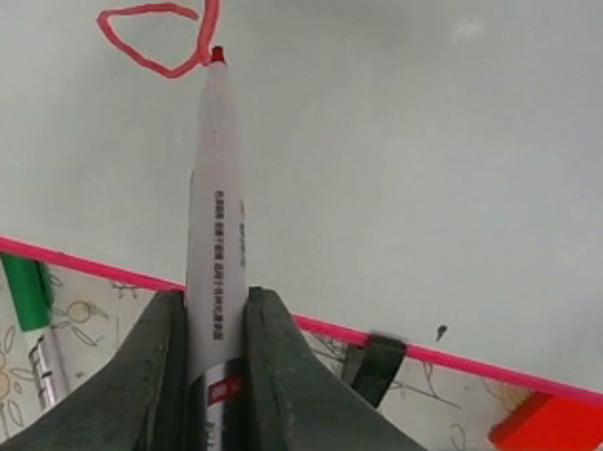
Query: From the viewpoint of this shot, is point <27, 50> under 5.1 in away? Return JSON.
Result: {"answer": false}
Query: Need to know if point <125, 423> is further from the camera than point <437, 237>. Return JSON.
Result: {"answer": false}
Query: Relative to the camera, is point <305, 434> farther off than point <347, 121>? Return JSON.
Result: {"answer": false}
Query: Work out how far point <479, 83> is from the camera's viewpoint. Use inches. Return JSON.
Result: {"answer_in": 8.6}
